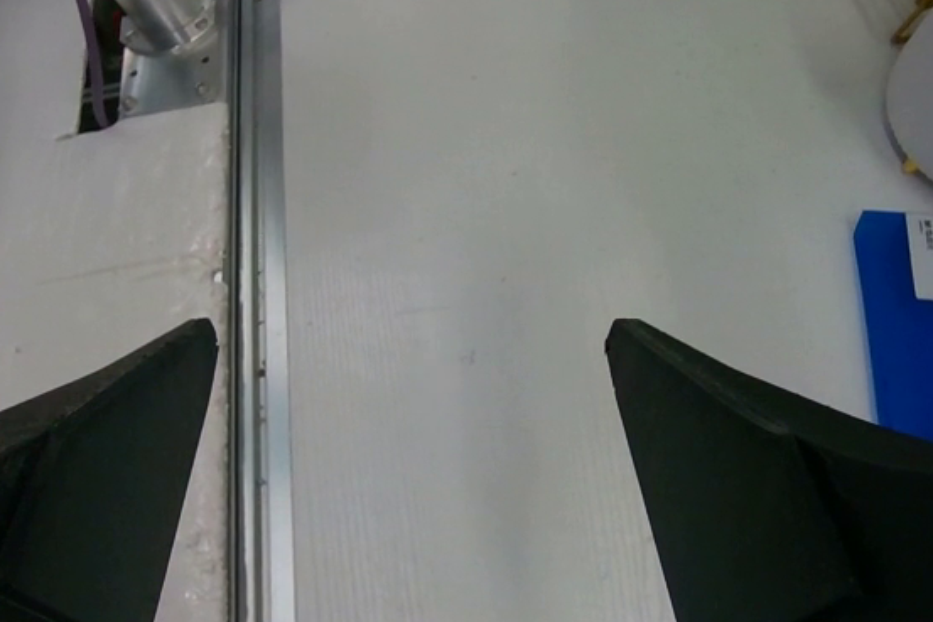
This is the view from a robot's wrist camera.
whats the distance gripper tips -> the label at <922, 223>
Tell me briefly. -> 382 millimetres from the fingertips.
